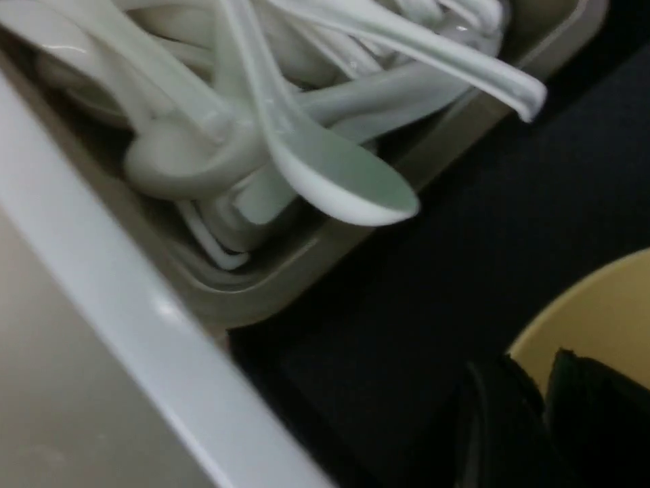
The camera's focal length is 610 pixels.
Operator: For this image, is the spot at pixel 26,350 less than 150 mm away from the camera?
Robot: No.
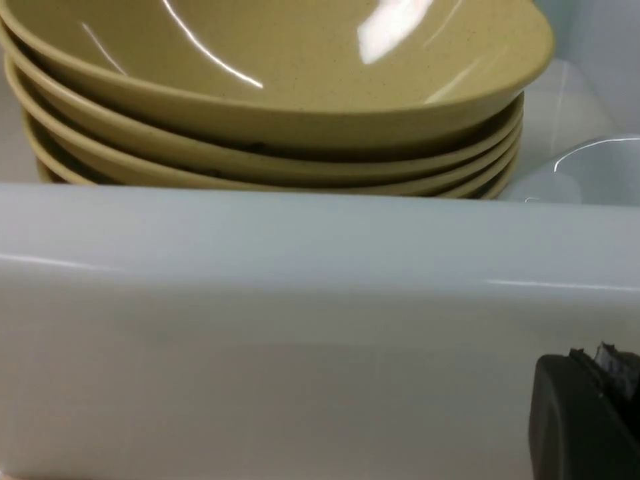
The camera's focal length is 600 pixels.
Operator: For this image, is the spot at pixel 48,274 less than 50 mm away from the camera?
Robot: No.
